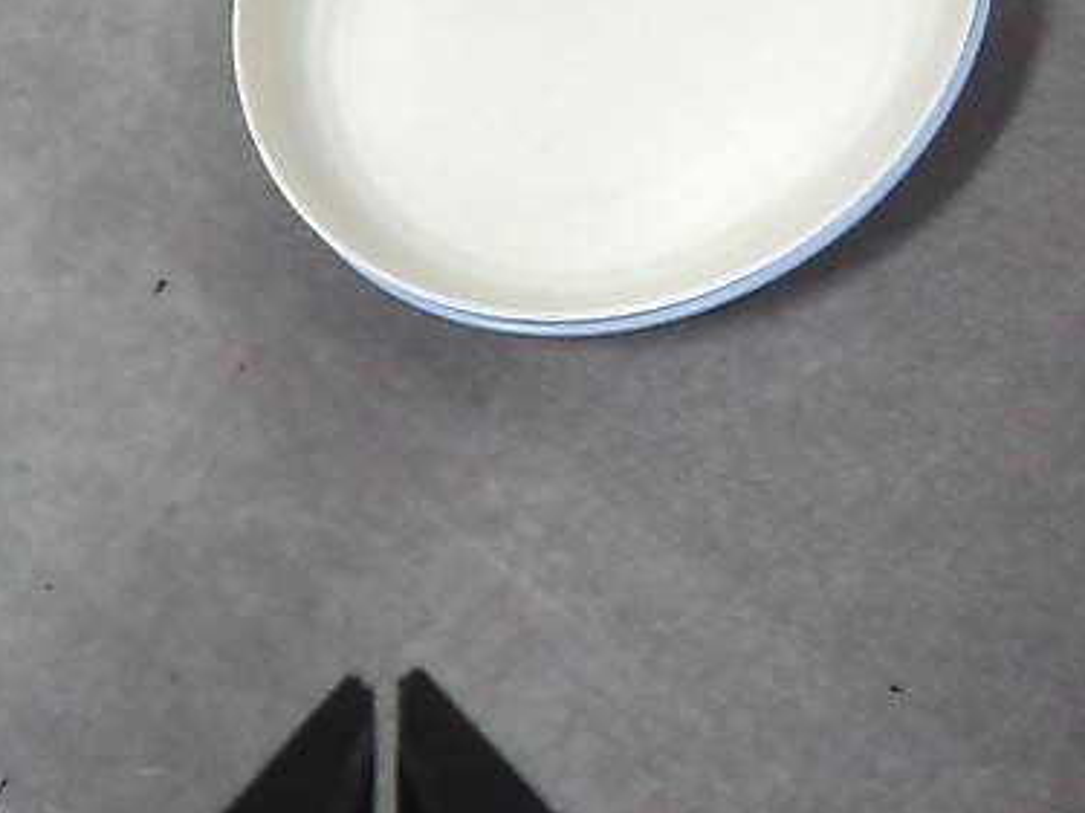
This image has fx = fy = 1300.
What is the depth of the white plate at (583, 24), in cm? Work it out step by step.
True size ≈ 20.4 cm
Edges: (235, 24), (982, 24)
Size in pixels = 982 − 235 = 747 px
Depth = focal length × true size / size in pixels = 1300 × 20.4 / 747 = 35.5 cm
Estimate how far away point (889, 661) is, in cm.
30.3
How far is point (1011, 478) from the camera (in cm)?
30.6
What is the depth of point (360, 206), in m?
0.378
